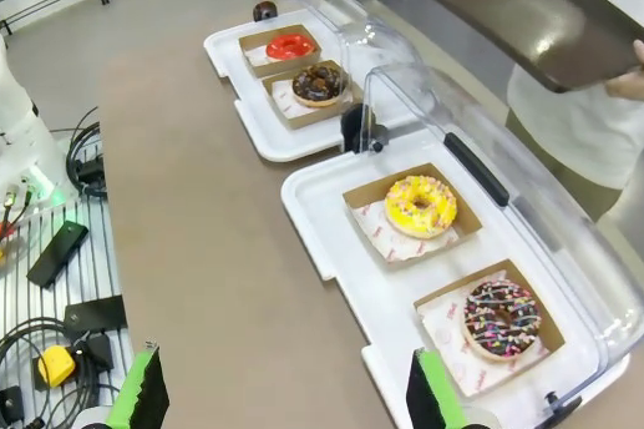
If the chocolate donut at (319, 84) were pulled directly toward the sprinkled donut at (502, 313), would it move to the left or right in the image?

right

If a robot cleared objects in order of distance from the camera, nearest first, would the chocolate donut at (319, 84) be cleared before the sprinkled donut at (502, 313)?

no

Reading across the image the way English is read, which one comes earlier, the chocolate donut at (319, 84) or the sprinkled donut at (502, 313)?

the chocolate donut

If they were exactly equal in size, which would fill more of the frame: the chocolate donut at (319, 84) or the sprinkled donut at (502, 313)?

the sprinkled donut

